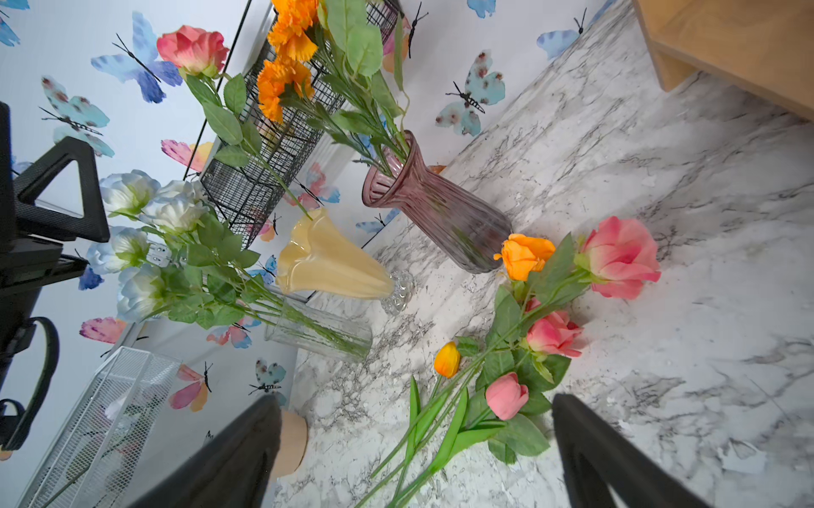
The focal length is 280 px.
The answer for where the pink tulip at <506, 395> is vertically in the image relative to the yellow vase at <330, 263> is down.
Sideways direction for the orange tulip at <447, 358> to reach alignment with the gripper, in image terms: left.
For the yellow vase at <330, 263> to get to the pink tulip at <506, 395>, it must be dragged across the image to the right.
The correct sideways move for the gripper to avoid the purple vase at <440, 220> is to the left.
